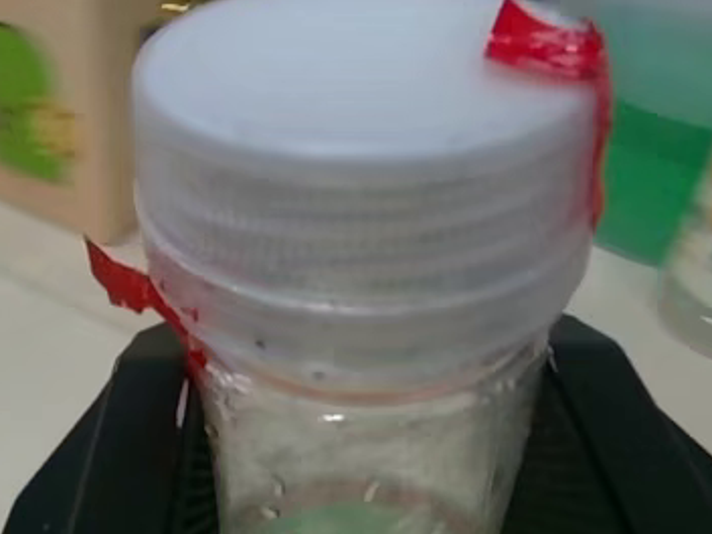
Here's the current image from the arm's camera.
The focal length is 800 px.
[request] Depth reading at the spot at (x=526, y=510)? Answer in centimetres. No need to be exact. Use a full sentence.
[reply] The image puts the spot at (x=526, y=510) at a depth of 8 cm.
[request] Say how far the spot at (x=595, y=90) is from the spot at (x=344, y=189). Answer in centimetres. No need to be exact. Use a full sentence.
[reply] The vector from the spot at (x=595, y=90) to the spot at (x=344, y=189) has a length of 2 cm.
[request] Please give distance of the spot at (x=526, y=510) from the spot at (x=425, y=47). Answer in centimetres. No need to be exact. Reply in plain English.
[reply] Straight-line distance, the spot at (x=526, y=510) to the spot at (x=425, y=47): 4 cm.
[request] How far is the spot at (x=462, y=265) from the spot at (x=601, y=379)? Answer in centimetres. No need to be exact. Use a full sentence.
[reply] The spot at (x=462, y=265) and the spot at (x=601, y=379) sit about 2 cm from each other.
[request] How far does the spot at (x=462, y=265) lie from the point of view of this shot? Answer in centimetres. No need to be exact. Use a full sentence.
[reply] The spot at (x=462, y=265) lies at roughly 6 cm from the camera.
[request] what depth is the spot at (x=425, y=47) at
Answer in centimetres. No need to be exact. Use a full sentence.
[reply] Relative to the camera, the spot at (x=425, y=47) sits at a depth of 7 cm.
